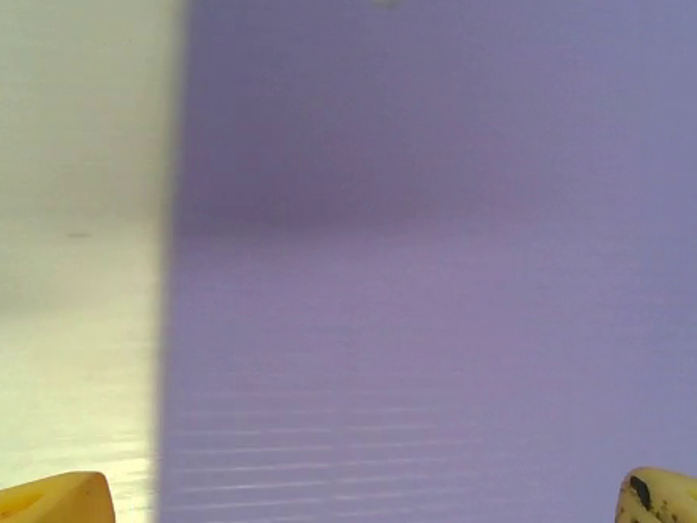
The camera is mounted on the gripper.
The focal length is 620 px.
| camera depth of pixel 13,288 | 12.2 centimeters |
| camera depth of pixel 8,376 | 12.4 centimeters |
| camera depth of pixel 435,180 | 14.4 centimeters |
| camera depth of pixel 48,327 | 12.5 centimeters |
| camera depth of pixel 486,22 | 14.1 centimeters |
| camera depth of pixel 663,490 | 7.8 centimeters |
